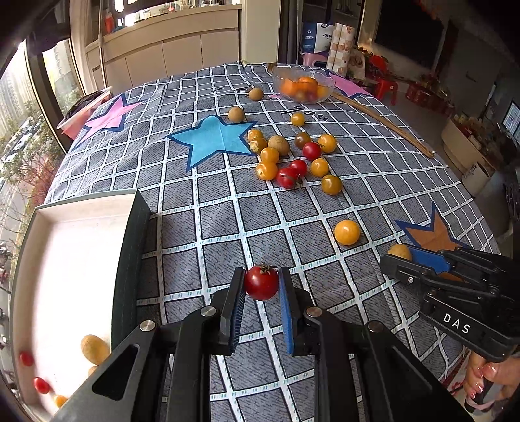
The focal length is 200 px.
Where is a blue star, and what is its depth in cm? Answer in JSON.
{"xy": [212, 137], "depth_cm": 25.7}
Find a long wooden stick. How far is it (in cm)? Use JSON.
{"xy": [382, 119], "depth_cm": 31.8}
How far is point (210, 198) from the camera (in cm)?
19.9
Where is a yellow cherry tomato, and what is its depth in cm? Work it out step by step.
Pixel: (269, 154)
Edges: (260, 153), (279, 156)
Apparent size = √((279 - 260)² + (156 - 153)²) = 19 px
Physical size ≈ 2.2 cm
Distance from the camera = focal length × physical size / apparent size = 200 × 2.2 / 19 = 23.2 cm
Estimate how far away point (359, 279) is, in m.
0.157
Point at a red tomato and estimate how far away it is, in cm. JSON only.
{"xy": [260, 283], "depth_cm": 10.5}
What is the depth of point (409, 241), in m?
0.179
